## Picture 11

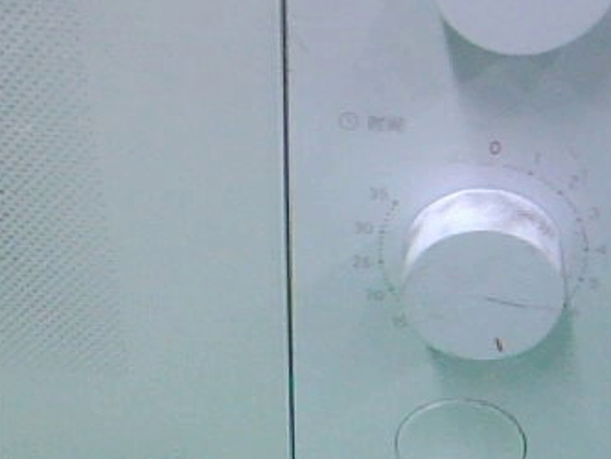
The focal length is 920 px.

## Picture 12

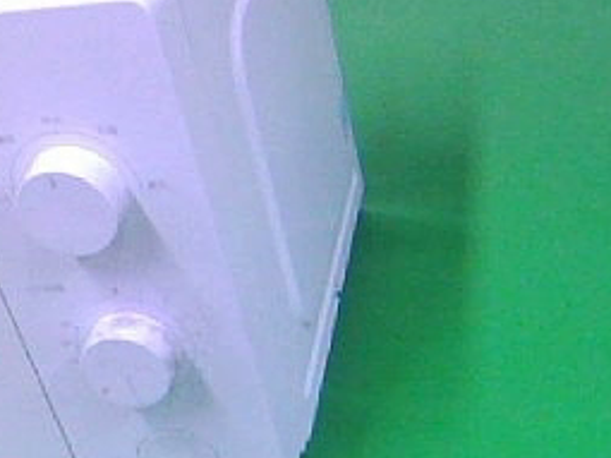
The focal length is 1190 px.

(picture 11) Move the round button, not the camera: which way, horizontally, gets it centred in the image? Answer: left
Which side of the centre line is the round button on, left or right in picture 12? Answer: left
